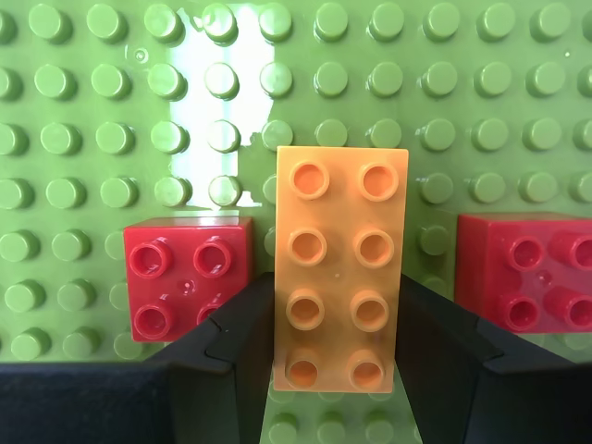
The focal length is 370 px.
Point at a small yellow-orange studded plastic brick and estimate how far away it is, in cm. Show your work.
Pixel: (339, 266)
Edges: (337, 393), (342, 148)
Apparent size = √((342 - 337)² + (393 - 148)²) = 245 px
Real size ≈ 6.6 cm
Depth = focal length × real size / apparent size = 370 × 6.6 / 245 = 10.0 cm
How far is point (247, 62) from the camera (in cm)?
10.8
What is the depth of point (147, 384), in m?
0.034
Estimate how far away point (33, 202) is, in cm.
11.3
